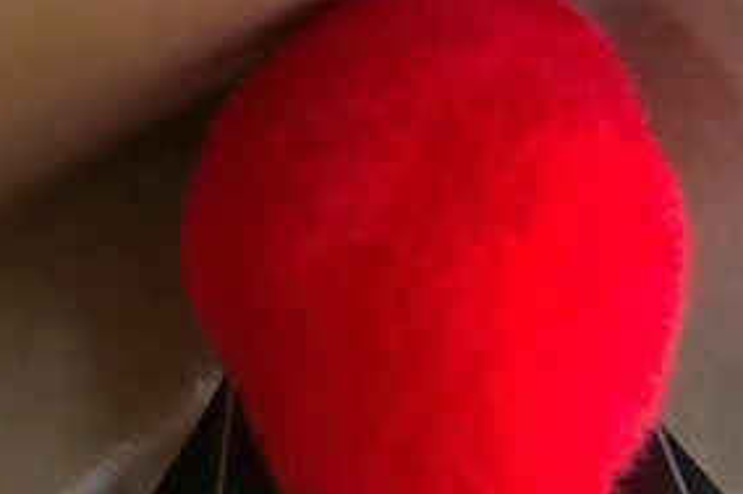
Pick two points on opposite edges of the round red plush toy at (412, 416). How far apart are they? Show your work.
Physical size ≈ 2.9 cm
Edges: (266, 458), (678, 340)
Size in pixels = √((678 − 266)² + (458 − 340)²) = 429 px
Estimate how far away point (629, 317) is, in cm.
6.6
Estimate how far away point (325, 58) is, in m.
0.07
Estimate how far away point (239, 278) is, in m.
0.07
